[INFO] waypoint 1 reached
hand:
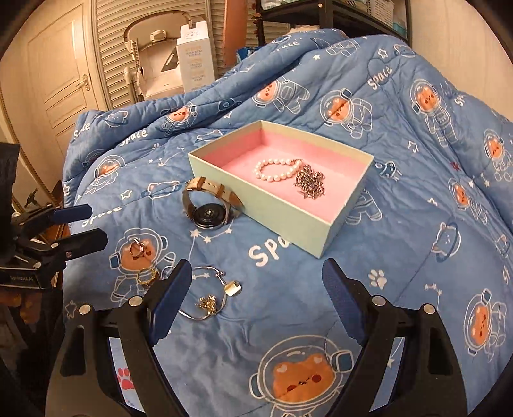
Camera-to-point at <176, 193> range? Approximately 261 millimetres.
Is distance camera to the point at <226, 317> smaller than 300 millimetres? Yes.
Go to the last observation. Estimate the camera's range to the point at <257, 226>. Approximately 213 millimetres.
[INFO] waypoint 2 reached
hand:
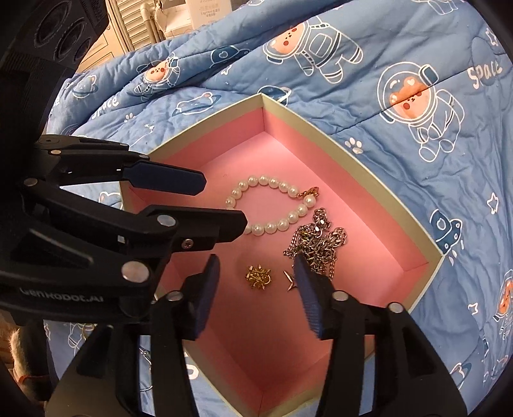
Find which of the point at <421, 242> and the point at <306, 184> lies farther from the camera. The point at <306, 184>.
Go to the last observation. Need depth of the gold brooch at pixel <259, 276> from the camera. Approximately 135 millimetres.
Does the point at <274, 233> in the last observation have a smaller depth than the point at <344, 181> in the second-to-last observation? Yes.
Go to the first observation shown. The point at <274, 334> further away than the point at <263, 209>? No.
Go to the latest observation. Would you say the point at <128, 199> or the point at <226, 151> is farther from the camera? The point at <226, 151>.
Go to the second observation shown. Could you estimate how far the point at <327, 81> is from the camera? Approximately 172 millimetres.
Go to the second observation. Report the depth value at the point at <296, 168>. Approximately 175 millimetres.
